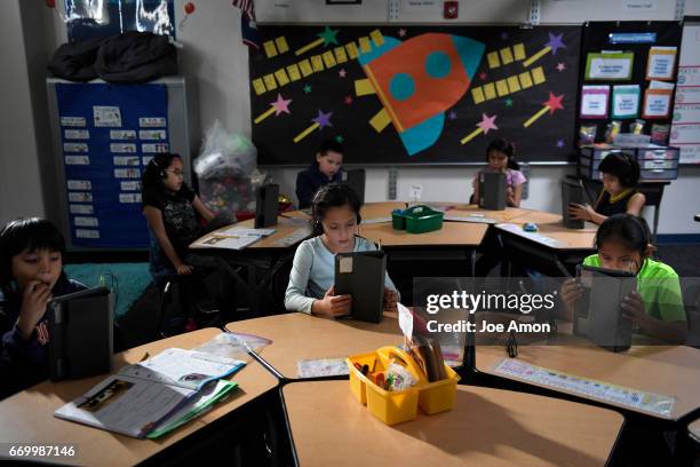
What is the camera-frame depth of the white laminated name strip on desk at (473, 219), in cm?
377.8
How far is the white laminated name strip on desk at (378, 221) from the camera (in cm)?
377.5
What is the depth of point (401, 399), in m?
1.411
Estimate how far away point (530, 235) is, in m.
3.279
